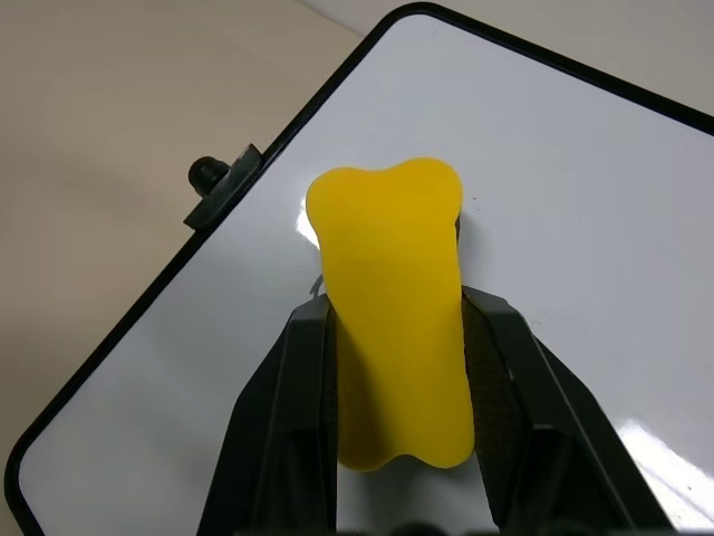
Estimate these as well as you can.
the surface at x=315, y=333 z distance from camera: 82 mm
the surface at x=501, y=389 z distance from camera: 70 mm
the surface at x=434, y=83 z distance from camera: 130 mm
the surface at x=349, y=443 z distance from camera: 90 mm
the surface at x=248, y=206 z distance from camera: 129 mm
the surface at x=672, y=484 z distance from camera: 91 mm
